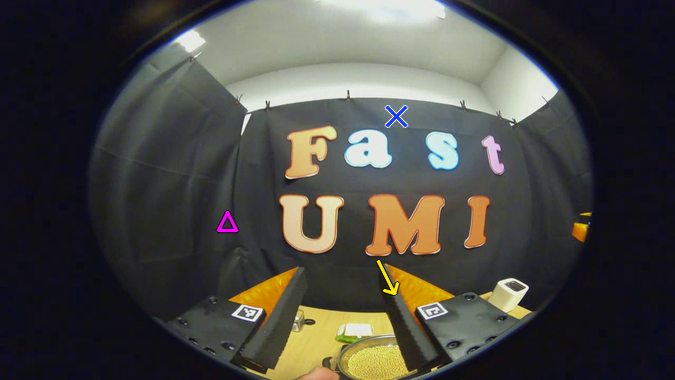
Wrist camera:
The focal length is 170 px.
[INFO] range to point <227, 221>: 79 centimeters
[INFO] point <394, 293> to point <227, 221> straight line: 96 centimeters
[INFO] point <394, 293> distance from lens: 9 centimeters
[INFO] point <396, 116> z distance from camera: 84 centimeters
